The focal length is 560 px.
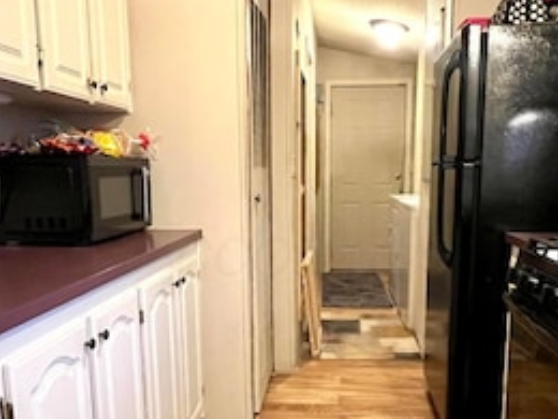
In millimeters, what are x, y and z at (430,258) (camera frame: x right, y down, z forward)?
(783, 264, 2794)

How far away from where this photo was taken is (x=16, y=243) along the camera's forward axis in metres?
1.96

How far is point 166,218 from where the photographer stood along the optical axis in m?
2.52

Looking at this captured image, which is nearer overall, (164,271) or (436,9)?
(164,271)

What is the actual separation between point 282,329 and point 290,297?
0.65ft

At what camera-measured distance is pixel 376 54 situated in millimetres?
6294

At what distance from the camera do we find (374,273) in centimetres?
634

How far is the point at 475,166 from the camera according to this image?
218cm

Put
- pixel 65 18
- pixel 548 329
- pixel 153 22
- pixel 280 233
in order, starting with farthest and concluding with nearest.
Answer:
pixel 280 233 > pixel 153 22 > pixel 65 18 > pixel 548 329

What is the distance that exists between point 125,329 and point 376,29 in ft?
13.2

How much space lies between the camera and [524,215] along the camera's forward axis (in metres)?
2.16

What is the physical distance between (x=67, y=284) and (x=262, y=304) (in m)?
1.76

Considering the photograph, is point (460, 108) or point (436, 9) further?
point (436, 9)

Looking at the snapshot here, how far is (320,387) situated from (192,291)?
111 cm

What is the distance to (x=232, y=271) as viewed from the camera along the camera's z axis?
251cm

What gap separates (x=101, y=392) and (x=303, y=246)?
2.47 m

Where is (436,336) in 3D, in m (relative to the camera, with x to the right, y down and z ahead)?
(0.77, 0.62, 2.61)

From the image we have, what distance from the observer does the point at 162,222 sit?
2525 millimetres

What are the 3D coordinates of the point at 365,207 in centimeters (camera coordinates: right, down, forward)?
(103, 1, 643)

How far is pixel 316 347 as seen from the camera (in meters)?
3.58

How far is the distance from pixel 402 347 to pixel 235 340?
5.14 feet

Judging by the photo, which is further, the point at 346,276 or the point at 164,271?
the point at 346,276

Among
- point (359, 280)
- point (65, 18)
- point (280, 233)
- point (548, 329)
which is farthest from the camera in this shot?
point (359, 280)
